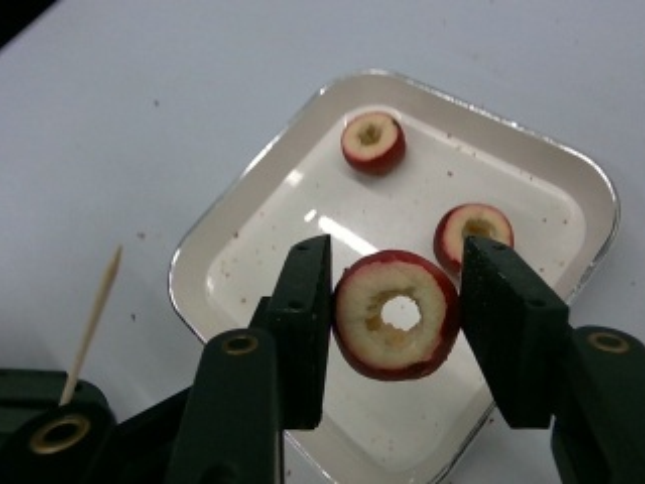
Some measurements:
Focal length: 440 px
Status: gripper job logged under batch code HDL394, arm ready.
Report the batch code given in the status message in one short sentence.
The batch code is HDL394.

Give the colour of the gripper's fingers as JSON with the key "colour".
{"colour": "black"}

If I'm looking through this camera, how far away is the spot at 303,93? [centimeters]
25.4 centimetres

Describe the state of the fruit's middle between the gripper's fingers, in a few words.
Cored, with a hole right through

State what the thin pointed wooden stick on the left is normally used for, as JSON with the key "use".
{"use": "picking teeth or skewering small pieces of food"}

